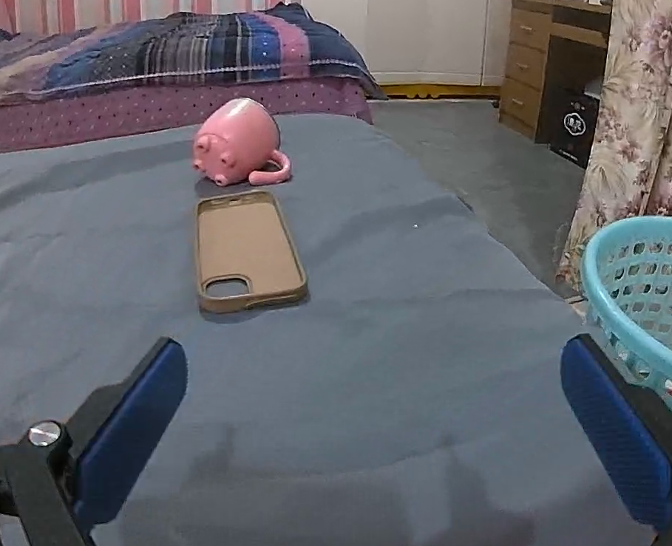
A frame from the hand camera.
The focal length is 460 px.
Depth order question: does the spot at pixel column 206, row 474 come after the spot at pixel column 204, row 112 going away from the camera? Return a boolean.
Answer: false
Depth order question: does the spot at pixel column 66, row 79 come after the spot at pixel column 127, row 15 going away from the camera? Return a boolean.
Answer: false
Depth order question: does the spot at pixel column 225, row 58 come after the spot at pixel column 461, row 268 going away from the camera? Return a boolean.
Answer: true
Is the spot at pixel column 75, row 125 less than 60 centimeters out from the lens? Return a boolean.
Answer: false
